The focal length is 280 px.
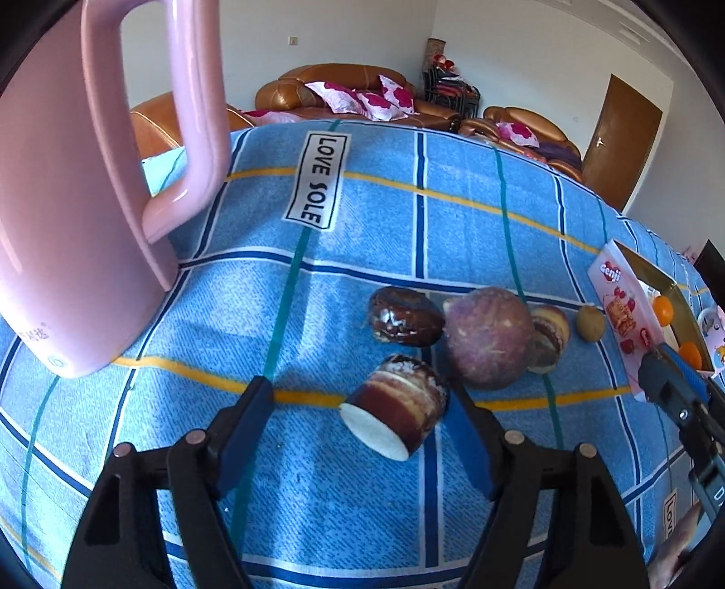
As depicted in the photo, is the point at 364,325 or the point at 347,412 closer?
the point at 347,412

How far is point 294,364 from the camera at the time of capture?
12.5cm

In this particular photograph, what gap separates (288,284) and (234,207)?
0.086 meters

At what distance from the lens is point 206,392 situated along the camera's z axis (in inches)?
4.17

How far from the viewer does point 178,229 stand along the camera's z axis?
0.178 m

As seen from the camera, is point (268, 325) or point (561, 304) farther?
point (561, 304)

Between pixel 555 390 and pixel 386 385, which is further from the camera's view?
pixel 555 390

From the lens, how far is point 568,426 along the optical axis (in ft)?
0.371

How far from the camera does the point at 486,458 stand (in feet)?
0.219

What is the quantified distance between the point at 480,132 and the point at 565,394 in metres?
3.344

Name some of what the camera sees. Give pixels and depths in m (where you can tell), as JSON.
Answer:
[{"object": "small yellowish fruit", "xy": [590, 323], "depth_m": 0.146}, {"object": "tall pink kettle", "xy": [68, 204]}, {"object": "blue checked cloth", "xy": [408, 217], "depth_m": 0.187}, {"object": "round purplish fruit", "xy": [487, 338], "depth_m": 0.101}]

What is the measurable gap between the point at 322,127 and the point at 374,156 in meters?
0.055

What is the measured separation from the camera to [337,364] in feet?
0.421

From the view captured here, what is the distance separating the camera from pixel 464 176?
0.203 metres

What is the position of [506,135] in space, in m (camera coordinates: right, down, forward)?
(1.721, -1.973, 2.320)

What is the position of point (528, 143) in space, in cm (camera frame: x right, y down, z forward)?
(195.6, -187.1, 224.9)

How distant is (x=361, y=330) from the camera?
14.0 cm

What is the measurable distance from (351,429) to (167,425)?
0.269ft
